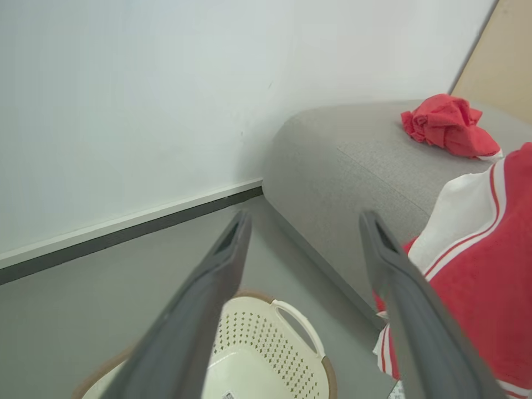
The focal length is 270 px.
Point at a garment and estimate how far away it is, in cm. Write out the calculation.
Position in the image: (440, 123)
Endpoints: (446, 149), (464, 100)
Size in the image = √((464 - 446)² + (149 - 100)²) = 52 px
Physical size ≈ 9.2 cm
Depth = focal length × physical size / size in the image = 270 × 9.2 / 52 = 47.8 cm
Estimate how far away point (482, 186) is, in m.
0.22
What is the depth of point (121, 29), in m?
0.38
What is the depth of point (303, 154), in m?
0.55
